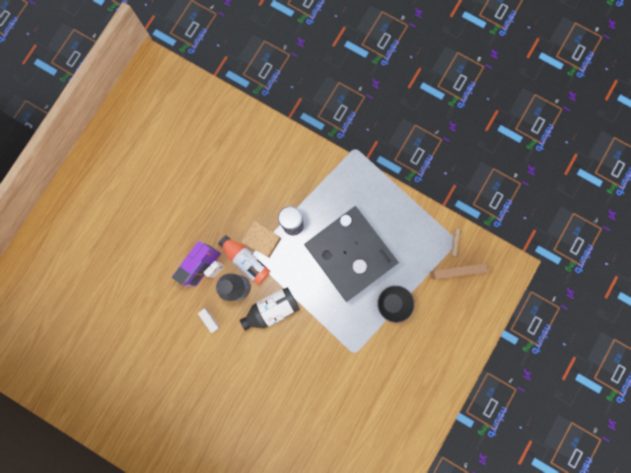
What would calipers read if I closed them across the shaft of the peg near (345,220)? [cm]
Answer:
2.3 centimetres.
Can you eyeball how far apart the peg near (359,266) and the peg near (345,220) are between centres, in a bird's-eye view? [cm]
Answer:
11.1 centimetres.
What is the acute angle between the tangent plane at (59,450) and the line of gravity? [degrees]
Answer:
0 deg.
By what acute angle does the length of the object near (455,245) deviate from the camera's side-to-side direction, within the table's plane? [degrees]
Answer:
81 deg.
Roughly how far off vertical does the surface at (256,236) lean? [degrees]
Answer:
90 deg.
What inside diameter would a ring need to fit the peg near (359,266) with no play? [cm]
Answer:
3.0 centimetres.
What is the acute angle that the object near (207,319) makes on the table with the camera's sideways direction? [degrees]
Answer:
54 deg.
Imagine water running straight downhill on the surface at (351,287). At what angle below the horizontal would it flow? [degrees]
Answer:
0 deg.
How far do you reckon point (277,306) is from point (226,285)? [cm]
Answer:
14.5 centimetres.
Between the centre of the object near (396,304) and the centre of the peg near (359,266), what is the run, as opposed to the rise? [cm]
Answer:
12.1 centimetres.
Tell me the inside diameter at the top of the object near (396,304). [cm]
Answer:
8.3 centimetres.
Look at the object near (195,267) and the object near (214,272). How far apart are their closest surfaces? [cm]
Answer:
0.9 centimetres.
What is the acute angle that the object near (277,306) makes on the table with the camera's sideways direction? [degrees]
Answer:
28 deg.
